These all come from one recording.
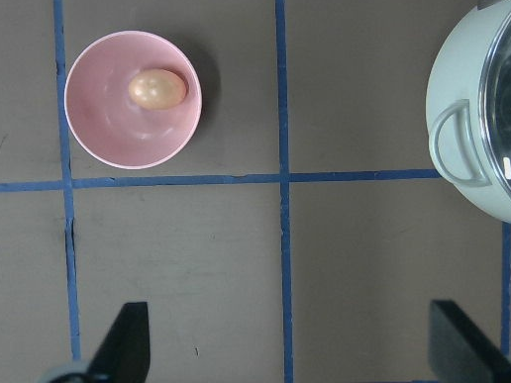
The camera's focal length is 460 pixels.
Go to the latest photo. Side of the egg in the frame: left.
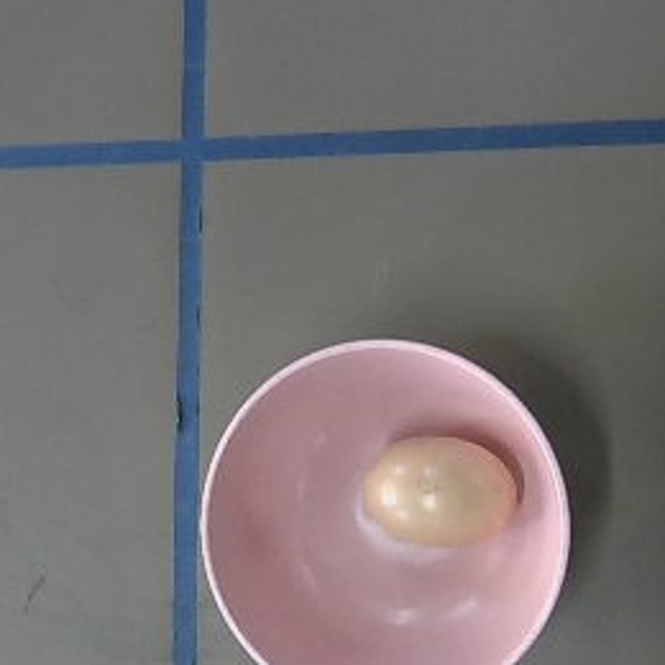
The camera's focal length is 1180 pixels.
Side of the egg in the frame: right.
